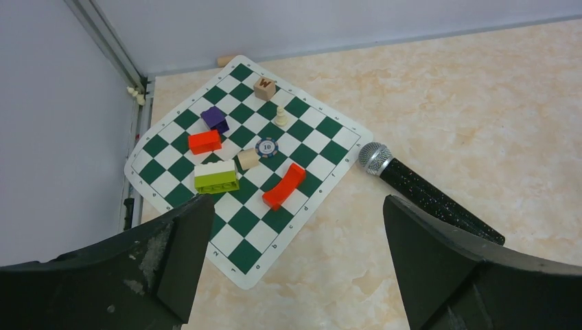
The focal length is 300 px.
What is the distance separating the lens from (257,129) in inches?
21.22

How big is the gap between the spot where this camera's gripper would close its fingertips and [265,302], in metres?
0.31

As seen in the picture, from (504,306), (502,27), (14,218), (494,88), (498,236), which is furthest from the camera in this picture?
(502,27)

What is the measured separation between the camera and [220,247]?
439mm

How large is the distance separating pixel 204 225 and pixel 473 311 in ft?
0.35

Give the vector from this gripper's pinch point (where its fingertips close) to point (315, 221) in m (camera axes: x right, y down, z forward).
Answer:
(0.030, 0.067, 0.305)

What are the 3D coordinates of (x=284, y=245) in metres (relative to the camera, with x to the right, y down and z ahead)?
(-0.017, 0.118, 0.437)

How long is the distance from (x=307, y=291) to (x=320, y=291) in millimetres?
19

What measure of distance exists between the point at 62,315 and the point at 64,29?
21.68 inches

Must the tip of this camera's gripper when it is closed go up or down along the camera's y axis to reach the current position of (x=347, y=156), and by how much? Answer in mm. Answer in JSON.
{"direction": "up", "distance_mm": 34}

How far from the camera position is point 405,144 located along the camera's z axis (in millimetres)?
515

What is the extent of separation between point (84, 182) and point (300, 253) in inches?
13.38

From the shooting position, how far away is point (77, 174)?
42.7 cm

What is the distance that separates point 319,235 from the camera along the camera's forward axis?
1.456ft

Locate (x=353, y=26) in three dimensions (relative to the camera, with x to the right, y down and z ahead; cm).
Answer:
(12.1, -29.0, 61.8)

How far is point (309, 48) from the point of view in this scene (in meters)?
0.64

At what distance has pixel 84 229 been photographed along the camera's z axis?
42.7 cm

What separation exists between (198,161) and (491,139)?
51.0 centimetres

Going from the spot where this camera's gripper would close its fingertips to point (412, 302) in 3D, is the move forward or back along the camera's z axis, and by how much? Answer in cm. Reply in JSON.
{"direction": "back", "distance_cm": 3.8}

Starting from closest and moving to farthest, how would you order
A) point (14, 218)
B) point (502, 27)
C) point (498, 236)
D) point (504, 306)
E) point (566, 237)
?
1. point (504, 306)
2. point (14, 218)
3. point (498, 236)
4. point (566, 237)
5. point (502, 27)

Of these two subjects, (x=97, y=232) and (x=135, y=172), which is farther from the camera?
(x=135, y=172)

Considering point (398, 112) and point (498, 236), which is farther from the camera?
point (398, 112)

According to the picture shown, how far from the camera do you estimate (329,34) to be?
0.63 meters

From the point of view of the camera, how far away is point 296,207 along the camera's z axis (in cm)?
46.5

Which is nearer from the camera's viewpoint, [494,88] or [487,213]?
[487,213]

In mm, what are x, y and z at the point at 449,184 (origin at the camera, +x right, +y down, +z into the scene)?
(248, 31, 475)
